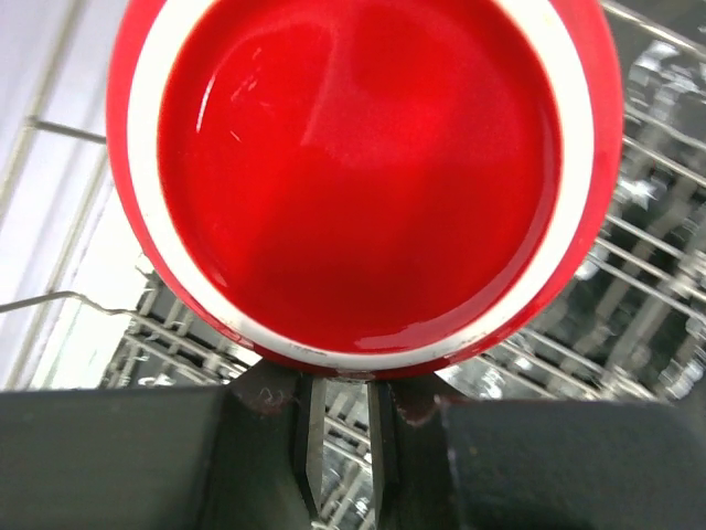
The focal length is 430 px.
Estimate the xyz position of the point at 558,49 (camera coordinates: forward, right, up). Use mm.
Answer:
(64, 31, 33)

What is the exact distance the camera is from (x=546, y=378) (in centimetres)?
28.1

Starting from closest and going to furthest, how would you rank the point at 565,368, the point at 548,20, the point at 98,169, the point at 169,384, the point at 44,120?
the point at 548,20 → the point at 44,120 → the point at 98,169 → the point at 565,368 → the point at 169,384

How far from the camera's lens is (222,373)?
291 mm

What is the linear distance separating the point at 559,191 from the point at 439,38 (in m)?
0.03

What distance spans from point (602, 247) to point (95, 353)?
1.128 ft

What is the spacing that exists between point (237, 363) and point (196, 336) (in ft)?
0.11

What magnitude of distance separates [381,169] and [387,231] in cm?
1.1

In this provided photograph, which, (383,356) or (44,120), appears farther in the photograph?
(44,120)

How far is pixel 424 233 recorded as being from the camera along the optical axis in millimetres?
79

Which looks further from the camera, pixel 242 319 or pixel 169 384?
pixel 169 384

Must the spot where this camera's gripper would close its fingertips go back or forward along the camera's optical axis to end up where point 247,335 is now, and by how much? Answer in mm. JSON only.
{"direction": "back", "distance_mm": 67}

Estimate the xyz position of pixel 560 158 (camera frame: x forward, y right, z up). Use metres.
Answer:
(0.070, 0.034, 0.018)

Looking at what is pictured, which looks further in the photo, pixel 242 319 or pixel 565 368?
pixel 565 368

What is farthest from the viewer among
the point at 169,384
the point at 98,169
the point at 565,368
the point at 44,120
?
the point at 169,384

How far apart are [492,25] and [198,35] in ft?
0.15

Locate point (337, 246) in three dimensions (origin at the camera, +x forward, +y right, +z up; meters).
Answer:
(0.082, -0.003, 0.004)

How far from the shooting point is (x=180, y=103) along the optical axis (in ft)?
0.24

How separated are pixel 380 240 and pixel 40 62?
0.20 m

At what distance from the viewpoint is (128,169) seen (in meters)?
0.07

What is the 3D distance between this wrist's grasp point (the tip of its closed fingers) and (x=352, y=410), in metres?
0.16

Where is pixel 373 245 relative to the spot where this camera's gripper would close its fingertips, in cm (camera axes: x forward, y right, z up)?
(-6.9, 0.5, 2.4)

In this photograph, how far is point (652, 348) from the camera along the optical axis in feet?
0.90

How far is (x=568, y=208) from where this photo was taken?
0.236ft

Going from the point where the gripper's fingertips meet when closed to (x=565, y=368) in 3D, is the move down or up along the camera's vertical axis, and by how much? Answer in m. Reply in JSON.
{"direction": "down", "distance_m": 0.045}

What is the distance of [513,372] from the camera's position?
28.2 cm

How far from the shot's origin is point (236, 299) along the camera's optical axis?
0.08 metres
